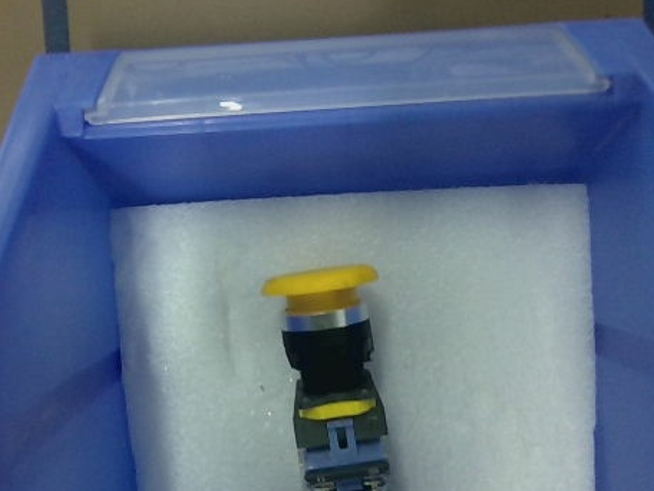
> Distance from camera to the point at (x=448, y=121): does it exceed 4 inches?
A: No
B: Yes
B
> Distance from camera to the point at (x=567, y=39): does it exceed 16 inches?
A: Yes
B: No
B
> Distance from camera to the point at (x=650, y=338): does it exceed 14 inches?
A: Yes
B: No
B
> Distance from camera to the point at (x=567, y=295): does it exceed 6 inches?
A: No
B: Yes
B
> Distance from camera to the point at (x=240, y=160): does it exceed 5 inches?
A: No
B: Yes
B
